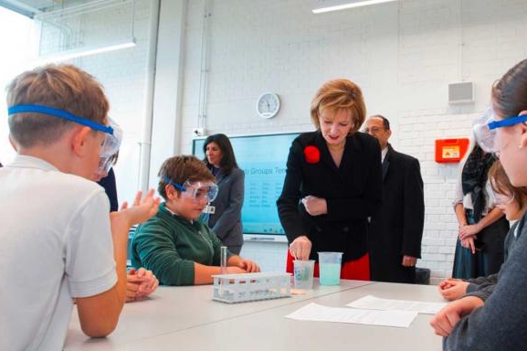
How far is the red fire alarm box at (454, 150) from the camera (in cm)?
419.9
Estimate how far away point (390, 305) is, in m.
1.444
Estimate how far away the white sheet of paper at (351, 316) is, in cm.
125.8
